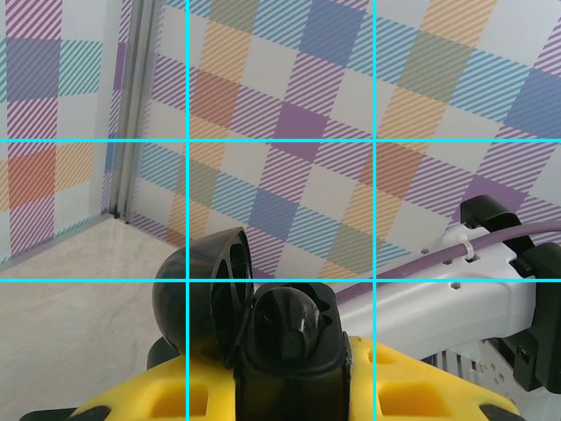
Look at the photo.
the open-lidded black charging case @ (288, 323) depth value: 2.7 in.
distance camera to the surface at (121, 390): 2.6 in.
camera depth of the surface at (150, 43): 29.5 in.
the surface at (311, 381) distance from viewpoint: 2.5 in.
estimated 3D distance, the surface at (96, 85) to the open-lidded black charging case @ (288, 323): 30.1 in.
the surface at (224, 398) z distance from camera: 2.5 in.
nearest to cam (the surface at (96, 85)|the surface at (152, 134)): The surface at (96, 85).
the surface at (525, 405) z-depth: 11.5 in.
